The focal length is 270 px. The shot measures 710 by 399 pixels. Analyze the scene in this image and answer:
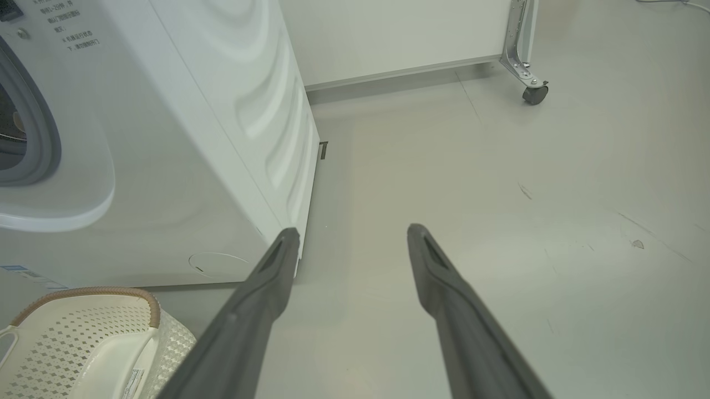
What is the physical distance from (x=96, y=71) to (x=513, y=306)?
577mm

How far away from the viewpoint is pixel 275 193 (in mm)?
433

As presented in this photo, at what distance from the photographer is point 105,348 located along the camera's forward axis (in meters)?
0.490

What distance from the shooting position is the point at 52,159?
0.998 ft

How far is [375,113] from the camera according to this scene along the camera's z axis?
0.869m

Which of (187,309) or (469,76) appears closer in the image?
(187,309)

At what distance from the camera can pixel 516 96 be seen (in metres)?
0.818

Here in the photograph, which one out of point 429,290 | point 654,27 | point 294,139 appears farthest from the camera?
point 654,27

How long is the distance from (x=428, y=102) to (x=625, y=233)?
0.588 m

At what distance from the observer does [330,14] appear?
29.66 inches

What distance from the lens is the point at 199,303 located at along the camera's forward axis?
1.707 feet

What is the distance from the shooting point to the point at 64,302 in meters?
0.427

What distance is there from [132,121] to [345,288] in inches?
15.41

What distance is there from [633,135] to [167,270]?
1.056 m

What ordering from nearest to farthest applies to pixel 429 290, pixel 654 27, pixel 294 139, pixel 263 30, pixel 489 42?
pixel 429 290
pixel 263 30
pixel 294 139
pixel 489 42
pixel 654 27

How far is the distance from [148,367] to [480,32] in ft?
3.465

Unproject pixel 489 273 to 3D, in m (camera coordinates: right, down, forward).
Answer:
(0.234, 0.132, 0.475)

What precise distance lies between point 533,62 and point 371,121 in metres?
0.624

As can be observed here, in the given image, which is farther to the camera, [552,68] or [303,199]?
[552,68]

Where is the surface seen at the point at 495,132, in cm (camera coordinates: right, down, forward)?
(37.0, -17.1, 72.0)

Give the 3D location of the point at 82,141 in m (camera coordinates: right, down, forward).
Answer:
(-0.291, -0.060, 0.283)

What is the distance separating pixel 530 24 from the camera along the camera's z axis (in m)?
0.815
